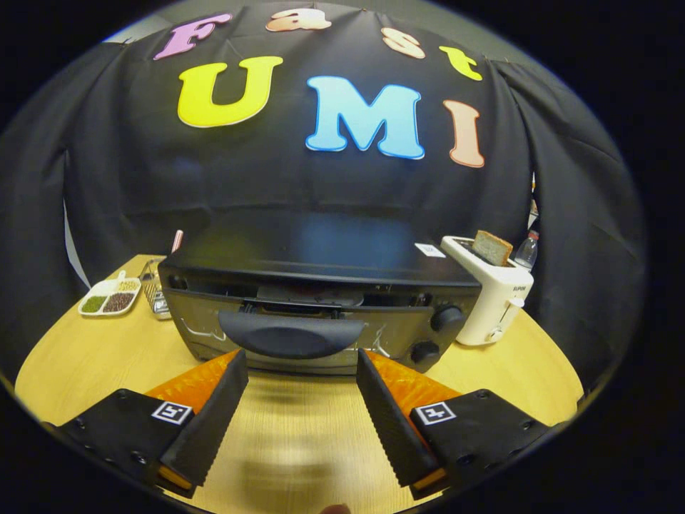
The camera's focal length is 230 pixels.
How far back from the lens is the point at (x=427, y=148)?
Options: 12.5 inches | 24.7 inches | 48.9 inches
24.7 inches
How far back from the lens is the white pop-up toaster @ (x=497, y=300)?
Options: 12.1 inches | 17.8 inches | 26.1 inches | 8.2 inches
12.1 inches
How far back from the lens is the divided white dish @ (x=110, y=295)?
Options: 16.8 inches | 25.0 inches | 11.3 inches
11.3 inches
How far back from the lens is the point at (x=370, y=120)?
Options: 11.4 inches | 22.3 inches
22.3 inches
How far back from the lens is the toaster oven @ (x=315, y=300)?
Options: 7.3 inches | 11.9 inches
7.3 inches
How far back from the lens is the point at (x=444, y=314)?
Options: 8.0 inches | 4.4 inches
8.0 inches
